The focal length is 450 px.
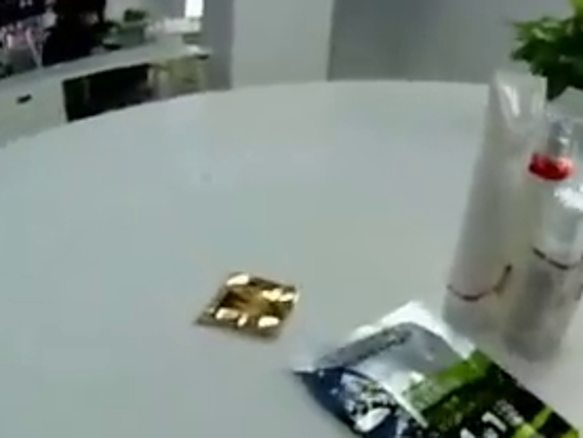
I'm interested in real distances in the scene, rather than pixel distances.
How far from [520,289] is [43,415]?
32.8cm

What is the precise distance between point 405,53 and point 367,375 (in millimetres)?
3120

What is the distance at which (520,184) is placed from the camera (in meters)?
0.257

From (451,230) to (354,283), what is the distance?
0.486 ft

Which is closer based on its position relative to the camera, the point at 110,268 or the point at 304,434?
the point at 304,434

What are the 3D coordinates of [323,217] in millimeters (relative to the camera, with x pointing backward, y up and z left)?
(-460, 1, -32)

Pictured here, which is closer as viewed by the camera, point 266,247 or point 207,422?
point 207,422

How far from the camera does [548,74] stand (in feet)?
2.752

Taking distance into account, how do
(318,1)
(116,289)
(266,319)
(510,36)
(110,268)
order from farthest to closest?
1. (318,1)
2. (510,36)
3. (110,268)
4. (116,289)
5. (266,319)

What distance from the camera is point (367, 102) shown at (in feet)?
3.289

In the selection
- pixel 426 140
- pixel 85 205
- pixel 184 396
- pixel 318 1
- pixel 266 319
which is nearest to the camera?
pixel 184 396

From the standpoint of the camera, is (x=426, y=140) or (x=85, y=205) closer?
(x=85, y=205)

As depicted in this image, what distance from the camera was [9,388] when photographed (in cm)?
25.5

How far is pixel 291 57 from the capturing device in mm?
2850

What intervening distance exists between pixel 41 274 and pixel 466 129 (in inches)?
30.46

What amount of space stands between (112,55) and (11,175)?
229.4 cm

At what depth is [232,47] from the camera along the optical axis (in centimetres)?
261.5

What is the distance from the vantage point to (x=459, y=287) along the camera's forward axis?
11.30 inches

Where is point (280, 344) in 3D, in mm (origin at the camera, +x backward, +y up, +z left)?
(-295, -84, 8)

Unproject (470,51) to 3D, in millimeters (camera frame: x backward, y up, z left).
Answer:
(-2572, 1131, -1078)

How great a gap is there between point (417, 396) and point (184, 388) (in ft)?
0.476

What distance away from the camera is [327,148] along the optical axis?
0.667 meters

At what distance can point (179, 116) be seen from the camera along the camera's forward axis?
87.2 cm
